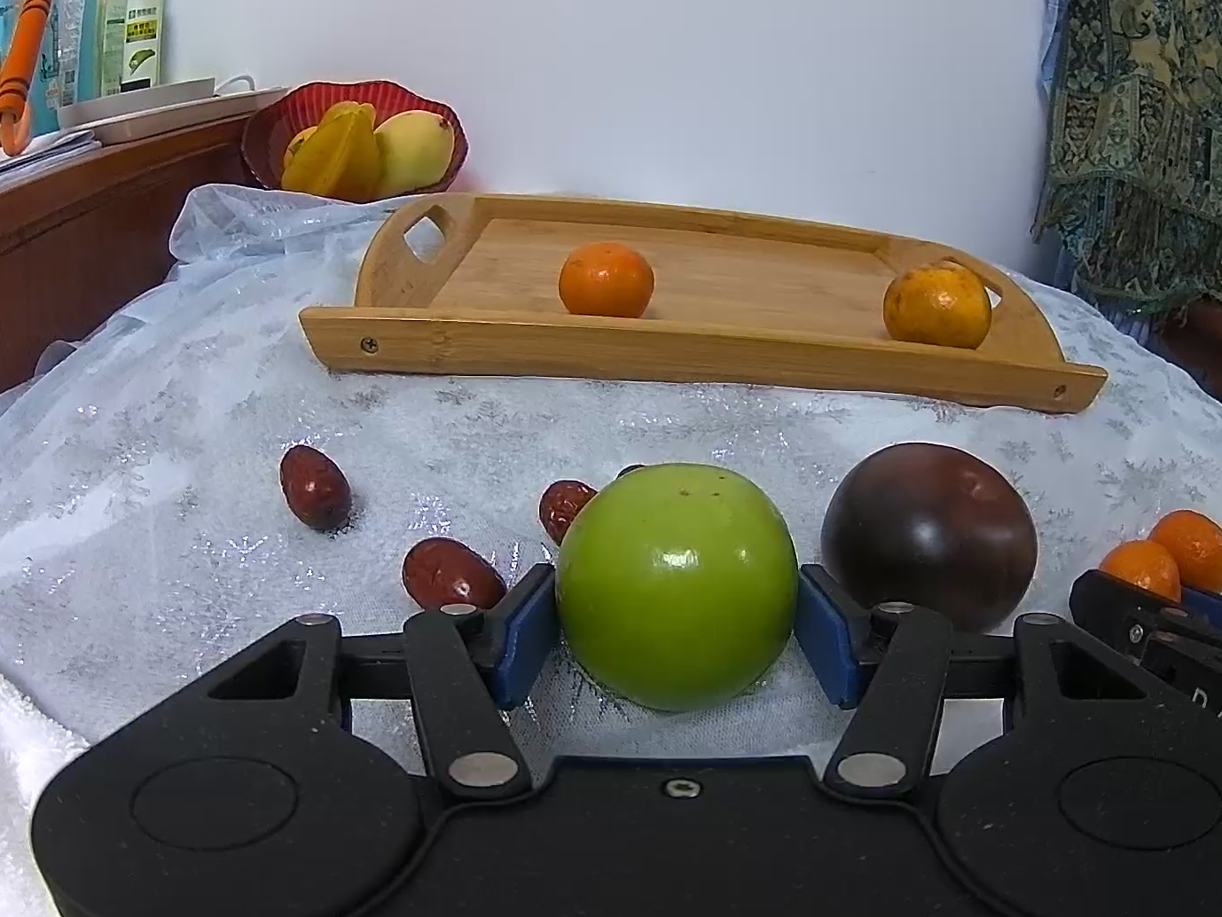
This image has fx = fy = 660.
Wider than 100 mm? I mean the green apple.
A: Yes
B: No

B

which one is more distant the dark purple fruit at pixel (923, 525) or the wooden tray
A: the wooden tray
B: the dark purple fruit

A

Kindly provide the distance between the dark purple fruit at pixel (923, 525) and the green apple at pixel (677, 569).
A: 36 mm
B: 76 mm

B

